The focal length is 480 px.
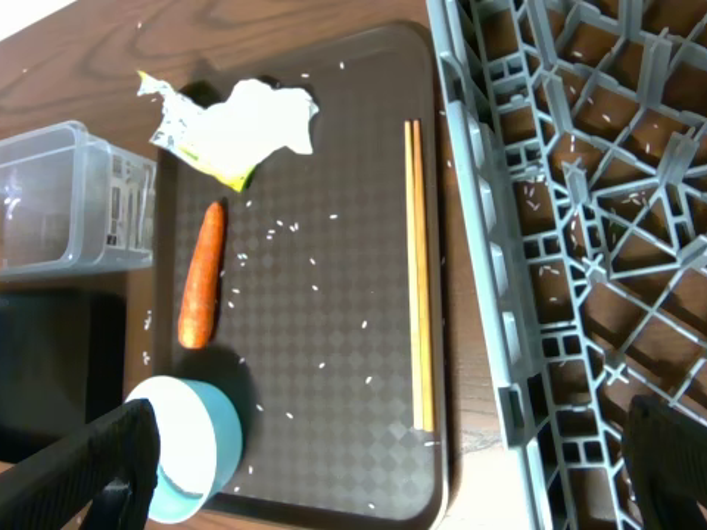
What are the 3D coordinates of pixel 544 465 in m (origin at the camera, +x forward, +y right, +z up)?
(0.273, 0.113, -0.119)

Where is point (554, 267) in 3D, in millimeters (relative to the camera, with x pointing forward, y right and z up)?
(319, 139, -1)

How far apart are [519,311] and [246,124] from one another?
0.30m

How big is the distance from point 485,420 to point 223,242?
0.29 meters

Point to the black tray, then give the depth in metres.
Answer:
(37, 367), 0.591 metres

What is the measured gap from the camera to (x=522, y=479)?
0.23 meters

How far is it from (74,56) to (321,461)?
583mm

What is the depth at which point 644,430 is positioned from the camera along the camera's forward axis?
0.248 feet

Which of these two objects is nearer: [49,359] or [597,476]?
[597,476]

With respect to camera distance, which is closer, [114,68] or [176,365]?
[176,365]

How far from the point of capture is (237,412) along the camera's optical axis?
1.447 ft

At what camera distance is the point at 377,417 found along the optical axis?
37.4cm

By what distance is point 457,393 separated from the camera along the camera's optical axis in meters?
0.35

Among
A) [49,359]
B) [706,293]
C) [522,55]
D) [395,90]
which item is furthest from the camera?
[49,359]

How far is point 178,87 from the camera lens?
527 mm

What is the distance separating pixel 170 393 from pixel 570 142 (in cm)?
37.8

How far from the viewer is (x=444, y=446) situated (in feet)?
1.12

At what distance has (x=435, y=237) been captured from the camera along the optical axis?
36.0 centimetres
